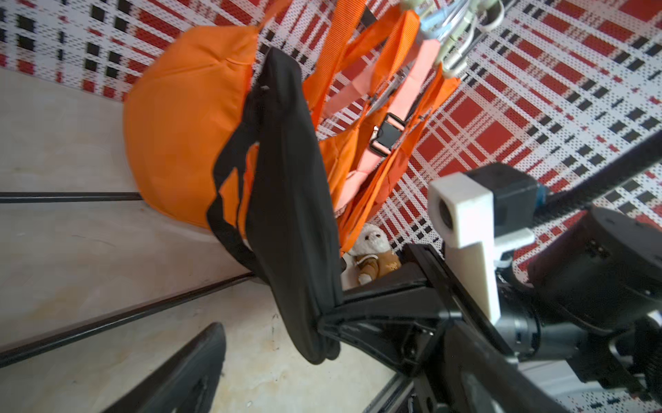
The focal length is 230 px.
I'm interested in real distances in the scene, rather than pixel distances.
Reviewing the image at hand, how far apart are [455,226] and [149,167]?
0.286 meters

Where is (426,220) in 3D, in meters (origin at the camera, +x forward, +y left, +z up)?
(0.790, -0.311, -0.053)

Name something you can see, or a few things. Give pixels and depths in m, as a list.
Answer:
- orange bag [186,136]: 0.222 m

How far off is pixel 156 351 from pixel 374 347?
296 millimetres

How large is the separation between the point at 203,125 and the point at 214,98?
0.026 metres

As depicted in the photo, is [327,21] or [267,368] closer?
[267,368]

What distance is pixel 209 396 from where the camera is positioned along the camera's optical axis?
3.37 inches

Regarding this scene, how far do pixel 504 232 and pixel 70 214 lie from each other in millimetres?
499

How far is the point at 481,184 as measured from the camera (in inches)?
4.77

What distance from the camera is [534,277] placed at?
0.175 metres

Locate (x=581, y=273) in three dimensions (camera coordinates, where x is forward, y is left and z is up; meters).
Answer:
(0.147, -0.157, -0.041)

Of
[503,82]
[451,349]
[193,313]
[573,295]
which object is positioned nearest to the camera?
[451,349]

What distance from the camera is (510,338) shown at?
153 millimetres

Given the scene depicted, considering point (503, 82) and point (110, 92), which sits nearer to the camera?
point (110, 92)

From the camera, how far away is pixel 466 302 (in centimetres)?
15.1

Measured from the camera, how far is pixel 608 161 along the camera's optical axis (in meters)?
0.534

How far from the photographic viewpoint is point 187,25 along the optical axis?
1.599ft

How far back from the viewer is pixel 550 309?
16.4cm
